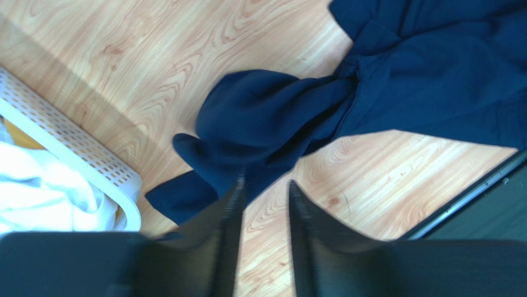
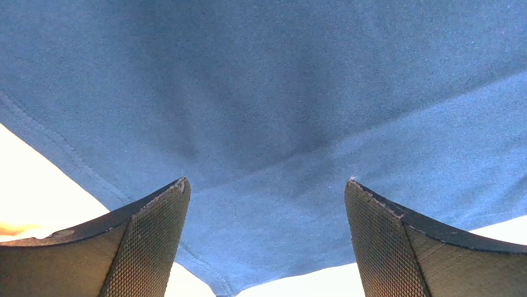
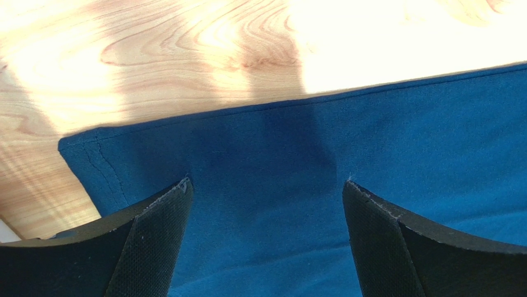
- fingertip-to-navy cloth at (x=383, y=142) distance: 7.1 cm.
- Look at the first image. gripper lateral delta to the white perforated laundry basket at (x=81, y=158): 18.3 cm to the left.
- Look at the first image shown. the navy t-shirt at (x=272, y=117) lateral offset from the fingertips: 0.6 cm to the right.
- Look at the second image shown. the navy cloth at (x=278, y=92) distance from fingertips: 5.1 cm.
